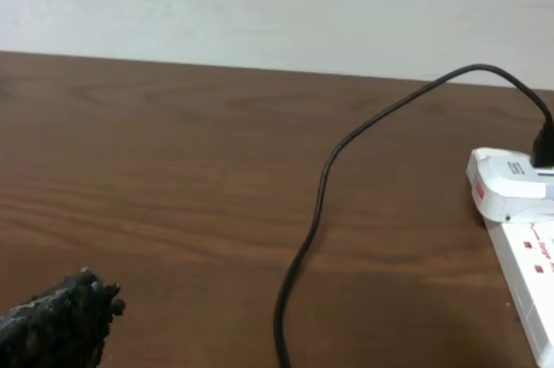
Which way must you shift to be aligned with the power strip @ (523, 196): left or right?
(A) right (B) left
A
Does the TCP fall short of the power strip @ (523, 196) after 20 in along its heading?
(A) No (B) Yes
A
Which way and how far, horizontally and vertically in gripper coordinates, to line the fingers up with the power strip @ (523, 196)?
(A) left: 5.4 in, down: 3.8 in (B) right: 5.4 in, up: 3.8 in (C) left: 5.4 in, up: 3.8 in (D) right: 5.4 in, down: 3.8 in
D
